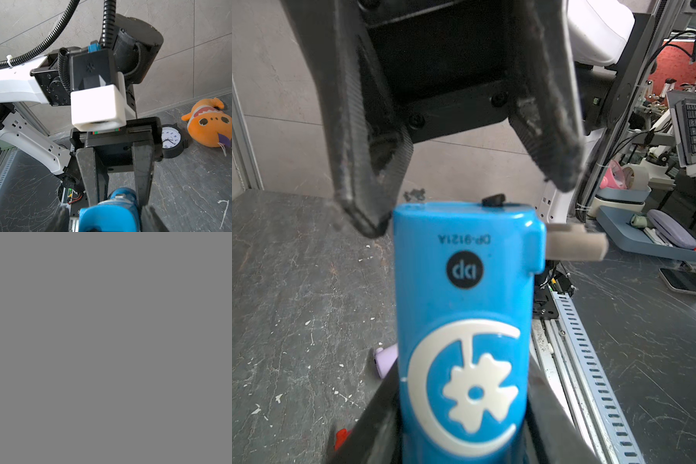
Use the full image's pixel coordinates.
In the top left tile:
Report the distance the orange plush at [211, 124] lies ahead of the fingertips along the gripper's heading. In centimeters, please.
33.0
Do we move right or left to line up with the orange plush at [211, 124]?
right
